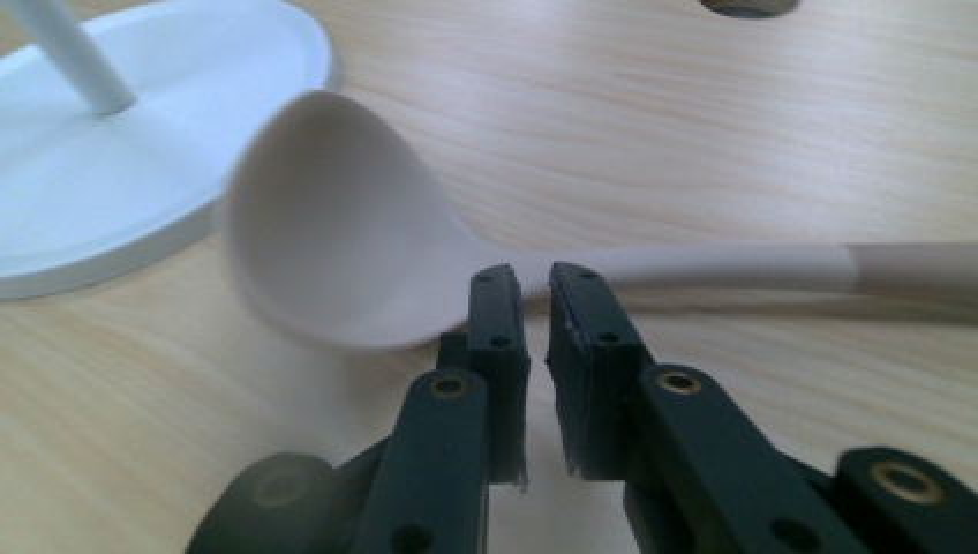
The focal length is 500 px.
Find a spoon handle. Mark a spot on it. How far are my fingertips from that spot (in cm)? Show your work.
Where the fingertips would meet: pixel (527, 305), depth ≈ 11.2 cm
Spoon handle: pixel (928, 268), depth ≈ 13.9 cm
Ahead = object depth − fingertip depth = 13.9 − 11.2 = 2.7 cm
Right of the fingertips ≈ 11.4 cm
Down from the fingertips ≈ -0.9 cm
Straight-line distance = √(ahead² + right² + down²) = √(2.7² + 11.4² + (-0.9)²) = 11.7 cm
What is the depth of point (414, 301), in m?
0.153
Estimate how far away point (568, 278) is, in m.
0.097
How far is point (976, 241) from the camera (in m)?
0.155
